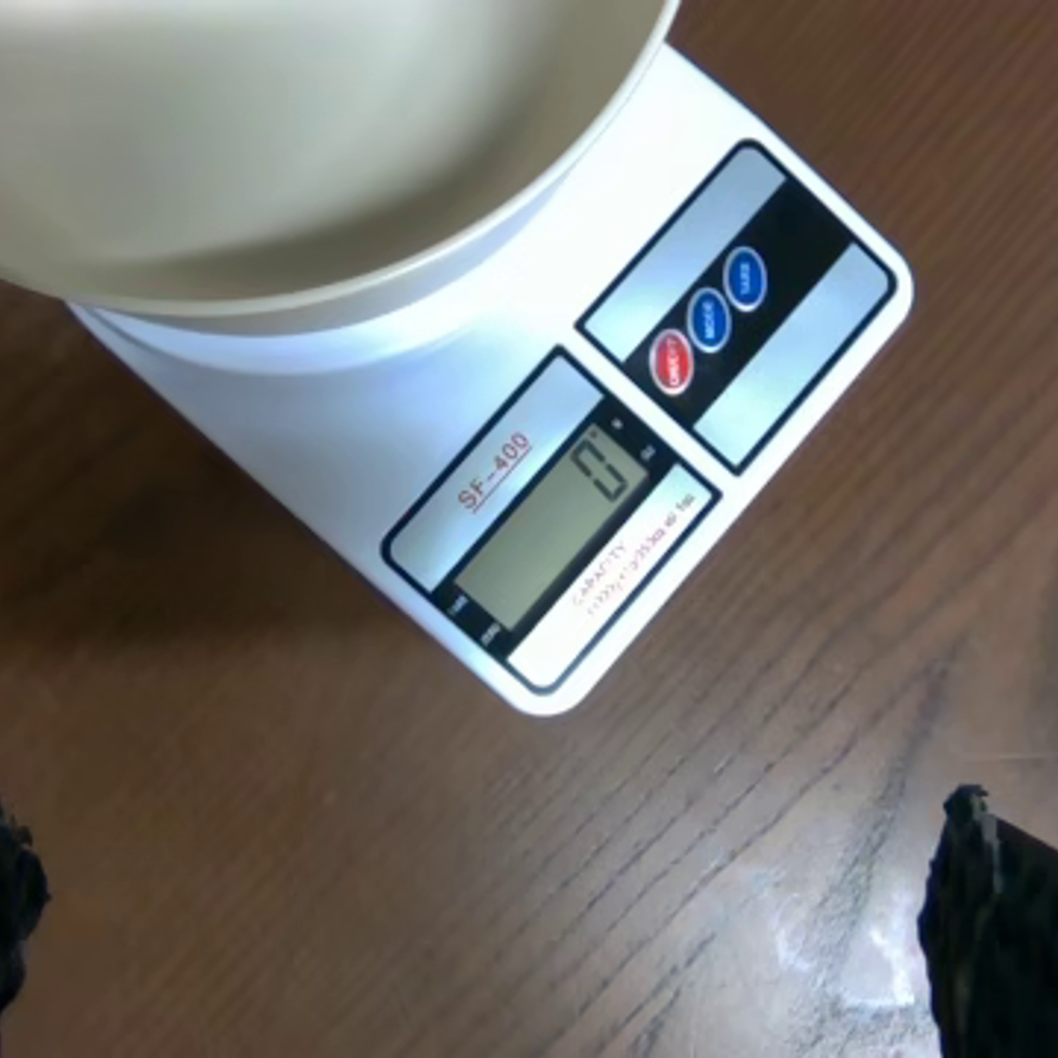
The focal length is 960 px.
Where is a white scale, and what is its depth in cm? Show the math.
Position in the image: (556, 421)
Opposite edges: (309, 527), (708, 79)
Size in the image = √((708 - 309)² + (527 - 79)²) = 600 px
Real size ≈ 15.2 cm
Distance = focal length · real size / size in the image = 960 · 15.2 / 600 = 24.3 cm
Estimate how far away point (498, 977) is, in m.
0.24
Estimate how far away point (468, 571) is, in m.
0.23
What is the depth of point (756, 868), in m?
0.24
